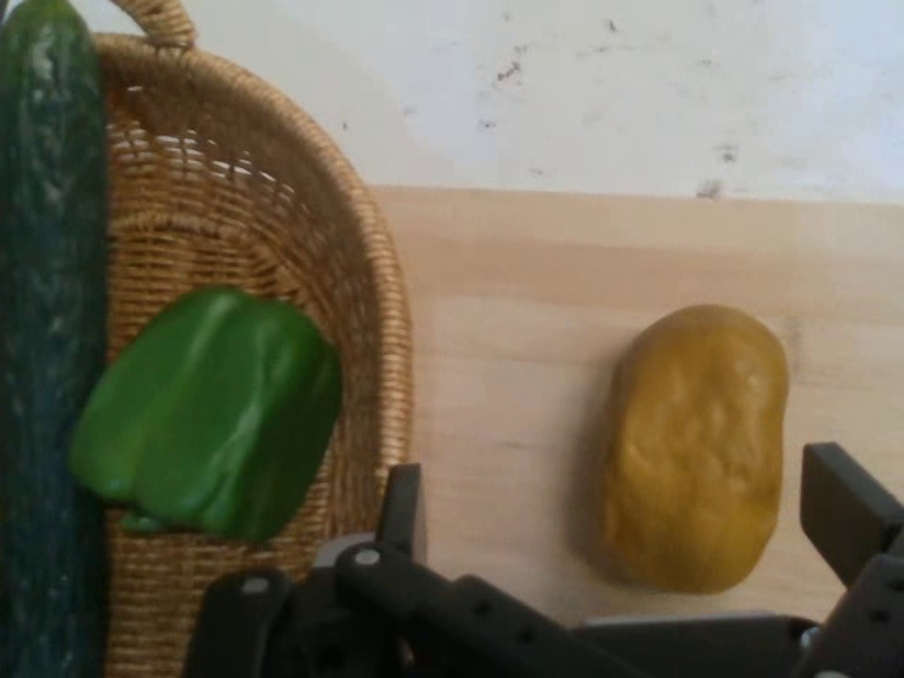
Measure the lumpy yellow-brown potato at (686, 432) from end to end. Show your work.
Actual size: about 9.4 cm
Edges: (679, 593), (693, 306)
Size in the image = sqrt((693 - 679)^2 + (593 - 306)^2) = 287 px
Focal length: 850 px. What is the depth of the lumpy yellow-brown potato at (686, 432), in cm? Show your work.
Depth = focal length * actual size / size in the image = 850 * 9.4 / 287 = 27.8 cm
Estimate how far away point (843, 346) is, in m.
0.321
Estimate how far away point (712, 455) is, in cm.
26.1
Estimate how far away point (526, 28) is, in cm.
37.9
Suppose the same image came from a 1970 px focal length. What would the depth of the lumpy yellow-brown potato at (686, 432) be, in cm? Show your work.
Depth = focal length * actual size / size in the image = 1970 * 9.4 / 287 = 64.5 cm
